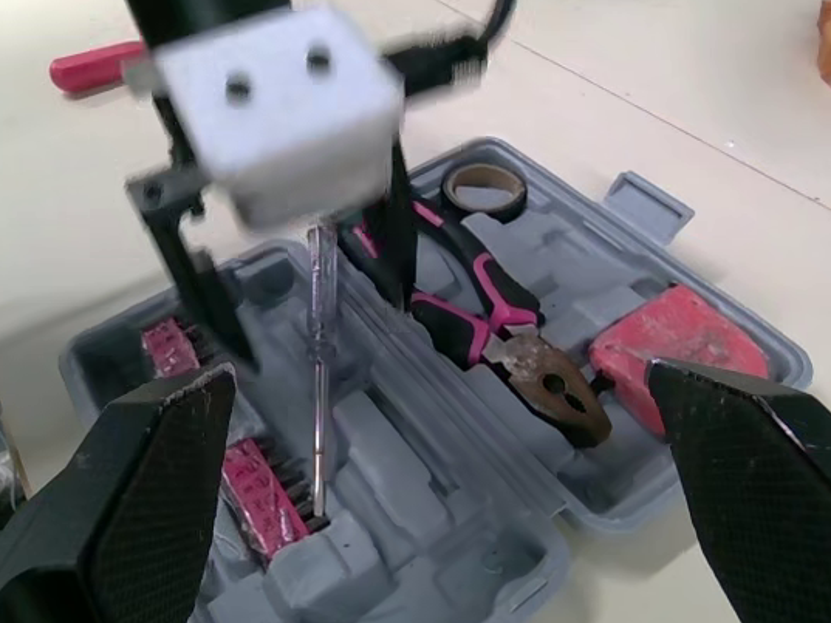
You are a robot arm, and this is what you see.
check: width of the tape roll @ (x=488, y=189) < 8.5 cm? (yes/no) yes
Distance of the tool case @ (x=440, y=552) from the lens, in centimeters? about 20.6 cm
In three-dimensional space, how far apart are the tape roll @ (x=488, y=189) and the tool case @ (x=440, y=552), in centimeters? about 19.4 cm
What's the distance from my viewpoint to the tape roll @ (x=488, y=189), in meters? about 0.320 m
